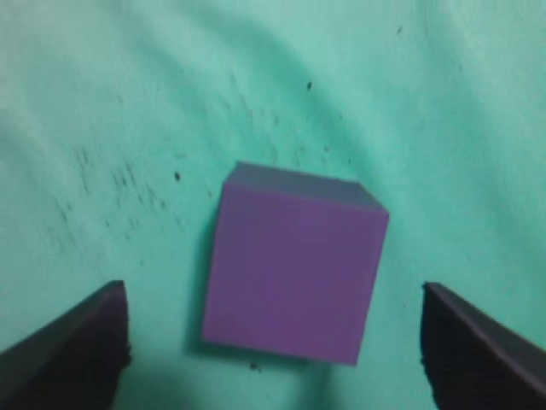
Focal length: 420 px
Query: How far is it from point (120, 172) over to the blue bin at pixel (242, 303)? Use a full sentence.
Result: I don't see any blue bin in this image.
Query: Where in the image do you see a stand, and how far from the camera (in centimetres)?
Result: I can't find the stand in this picture.
Query: Any idea how far point (213, 22) is from point (482, 267)? Use a full sentence.
Result: The segment joining point (213, 22) and point (482, 267) has a length of 16.0 cm.
